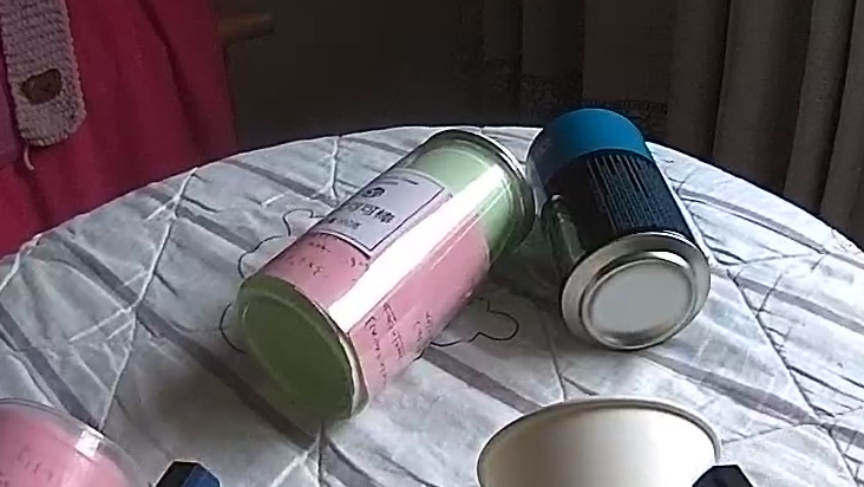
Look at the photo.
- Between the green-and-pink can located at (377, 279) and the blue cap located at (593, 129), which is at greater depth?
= blue cap
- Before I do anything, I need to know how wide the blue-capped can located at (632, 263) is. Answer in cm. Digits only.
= 6
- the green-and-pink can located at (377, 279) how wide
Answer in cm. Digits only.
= 6
